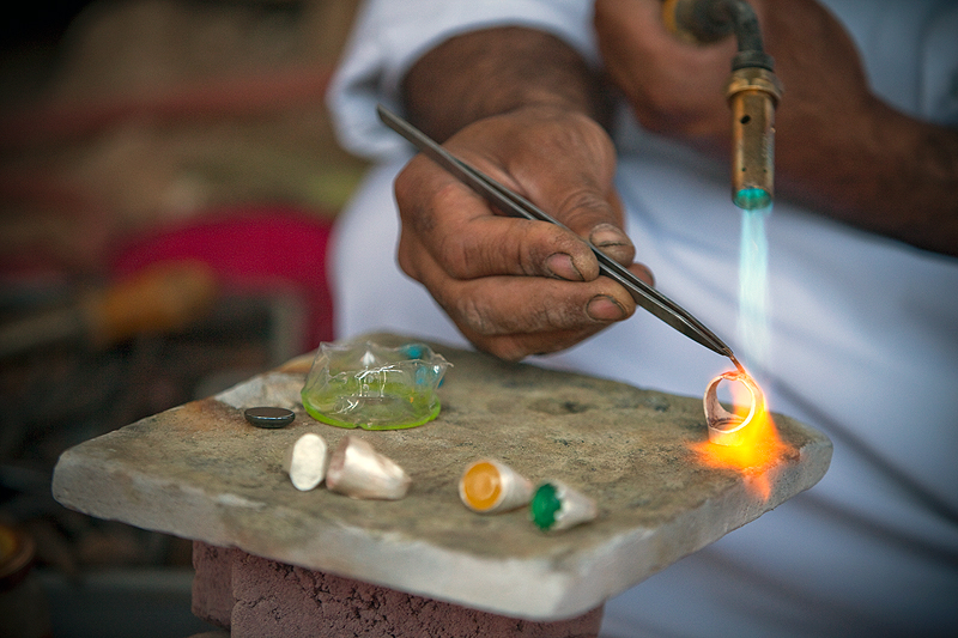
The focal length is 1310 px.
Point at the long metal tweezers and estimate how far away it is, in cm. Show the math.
Location: (534, 212)
Edge pixels: (376, 108), (743, 370)
Span in the image = √((743 - 376)² + (370 - 108)²) = 451 px
Actual span ≈ 15.1 cm
Depth = focal length × actual span / span in the image = 1310 × 15.1 / 451 = 43.9 cm
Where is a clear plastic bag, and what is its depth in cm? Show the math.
Location: (374, 386)
Edge pixels: (303, 388), (441, 382)
Span in the image = √((441 - 303)² + (388 - 382)²) = 138 px
Actual span ≈ 4.5 cm
Depth = focal length × actual span / span in the image = 1310 × 4.5 / 138 = 42.7 cm
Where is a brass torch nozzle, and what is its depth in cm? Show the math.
Location: (752, 135)
Edge pixels: (751, 210), (753, 67)
Span in the image = √((753 - 751)² + (210 - 67)²) = 143 px
Actual span ≈ 4.4 cm
Depth = focal length × actual span / span in the image = 1310 × 4.4 / 143 = 40.3 cm
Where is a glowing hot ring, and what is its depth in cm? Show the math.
Location: (725, 418)
Edge pixels: (719, 443), (743, 372)
Span in the image = √((743 - 719)² + (443 - 372)²) = 75 px
Actual span ≈ 2.4 cm
Depth = focal length × actual span / span in the image = 1310 × 2.4 / 75 = 41.9 cm
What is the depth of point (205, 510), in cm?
36.0
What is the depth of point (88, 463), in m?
0.373
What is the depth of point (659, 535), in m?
0.350
